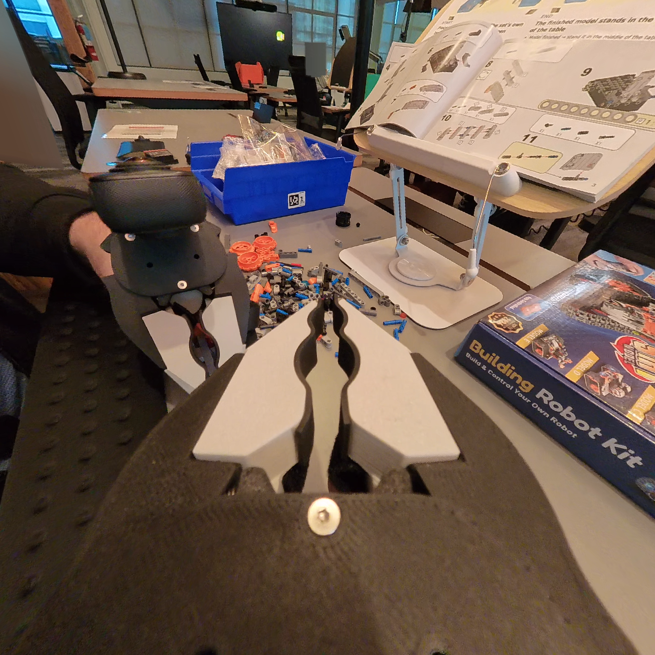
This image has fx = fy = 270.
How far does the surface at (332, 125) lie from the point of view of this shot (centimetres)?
That's 268.2 cm.
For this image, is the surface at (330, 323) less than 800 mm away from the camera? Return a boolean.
True
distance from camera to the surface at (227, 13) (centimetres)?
It's roughly 476.9 cm from the lens.
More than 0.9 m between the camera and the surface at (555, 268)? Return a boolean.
False
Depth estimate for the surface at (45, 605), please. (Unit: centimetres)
The surface at (45, 605) sits about 14.3 cm away.
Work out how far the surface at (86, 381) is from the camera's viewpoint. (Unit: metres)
0.242 m, roughly.
